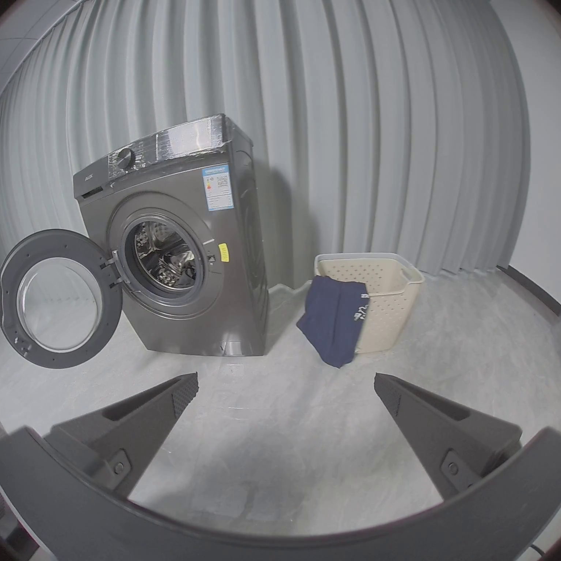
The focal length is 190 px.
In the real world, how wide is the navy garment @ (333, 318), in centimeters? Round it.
I'd put it at 20 centimeters.
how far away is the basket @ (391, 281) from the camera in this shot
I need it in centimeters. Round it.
Estimated at 79 centimeters.
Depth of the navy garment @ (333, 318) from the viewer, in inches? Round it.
Roughly 23 inches from the viewpoint.
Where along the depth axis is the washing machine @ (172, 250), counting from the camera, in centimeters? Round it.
85 centimeters, roughly.
